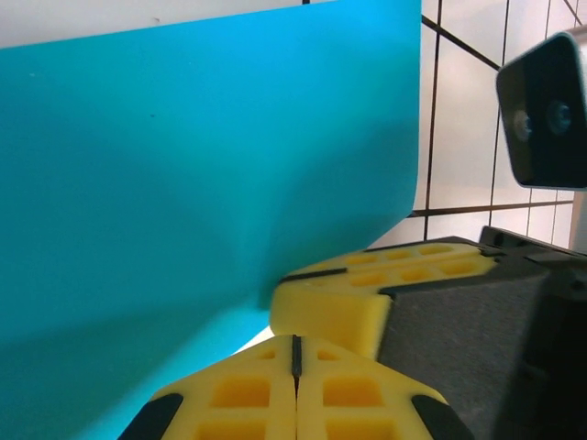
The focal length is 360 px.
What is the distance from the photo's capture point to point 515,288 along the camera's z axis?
0.271ft

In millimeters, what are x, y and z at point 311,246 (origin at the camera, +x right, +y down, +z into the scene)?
(8, 9, 140)

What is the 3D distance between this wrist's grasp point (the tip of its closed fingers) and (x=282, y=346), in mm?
12

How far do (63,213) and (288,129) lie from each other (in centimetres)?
7.5

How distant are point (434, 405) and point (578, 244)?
0.56 metres

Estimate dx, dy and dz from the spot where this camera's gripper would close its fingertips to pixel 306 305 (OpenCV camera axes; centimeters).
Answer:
(0.3, -1.1, 0.8)

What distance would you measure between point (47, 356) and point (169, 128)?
6.0 centimetres

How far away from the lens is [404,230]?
191 mm

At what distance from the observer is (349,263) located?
12.4cm

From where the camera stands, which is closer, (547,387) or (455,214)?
(547,387)

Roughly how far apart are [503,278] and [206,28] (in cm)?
10.3

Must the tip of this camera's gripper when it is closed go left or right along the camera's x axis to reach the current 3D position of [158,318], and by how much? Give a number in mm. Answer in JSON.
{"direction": "left", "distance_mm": 38}

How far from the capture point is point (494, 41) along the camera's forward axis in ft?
0.81

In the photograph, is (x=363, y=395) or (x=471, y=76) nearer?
(x=363, y=395)

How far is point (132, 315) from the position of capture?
0.304 feet

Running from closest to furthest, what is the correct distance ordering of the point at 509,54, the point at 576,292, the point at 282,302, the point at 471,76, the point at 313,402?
1. the point at 313,402
2. the point at 576,292
3. the point at 282,302
4. the point at 471,76
5. the point at 509,54

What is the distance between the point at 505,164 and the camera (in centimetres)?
28.6

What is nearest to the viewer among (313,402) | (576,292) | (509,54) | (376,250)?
(313,402)

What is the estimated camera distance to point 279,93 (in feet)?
0.40

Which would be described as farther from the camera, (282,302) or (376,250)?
(376,250)

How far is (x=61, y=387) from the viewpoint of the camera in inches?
3.22

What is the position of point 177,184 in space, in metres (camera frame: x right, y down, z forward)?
(-0.031, -0.010, 0.098)

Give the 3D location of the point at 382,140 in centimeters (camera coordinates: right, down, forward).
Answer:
(4.2, -3.8, 16.7)

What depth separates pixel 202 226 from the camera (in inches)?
4.14

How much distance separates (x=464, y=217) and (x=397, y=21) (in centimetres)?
13.6

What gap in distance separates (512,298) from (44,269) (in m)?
0.10

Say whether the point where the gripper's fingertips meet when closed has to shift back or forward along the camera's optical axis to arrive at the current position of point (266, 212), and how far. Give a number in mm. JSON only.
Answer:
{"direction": "forward", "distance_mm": 29}
